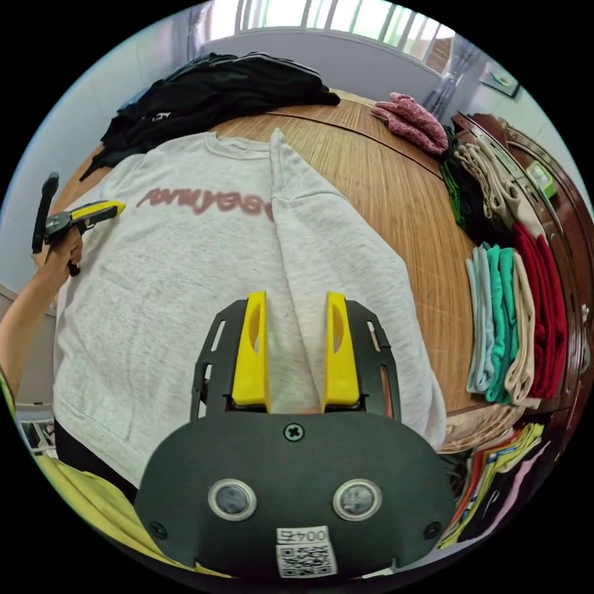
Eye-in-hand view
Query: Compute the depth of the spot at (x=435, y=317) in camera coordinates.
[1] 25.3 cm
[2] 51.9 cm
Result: 1
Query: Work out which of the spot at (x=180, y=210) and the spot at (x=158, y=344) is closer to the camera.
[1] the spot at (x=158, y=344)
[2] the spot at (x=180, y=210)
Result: 1
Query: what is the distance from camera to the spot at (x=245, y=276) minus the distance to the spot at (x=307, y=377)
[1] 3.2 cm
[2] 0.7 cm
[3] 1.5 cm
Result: 1
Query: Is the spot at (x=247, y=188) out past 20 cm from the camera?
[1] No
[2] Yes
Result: 2
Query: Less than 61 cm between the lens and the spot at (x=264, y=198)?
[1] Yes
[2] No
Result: 1
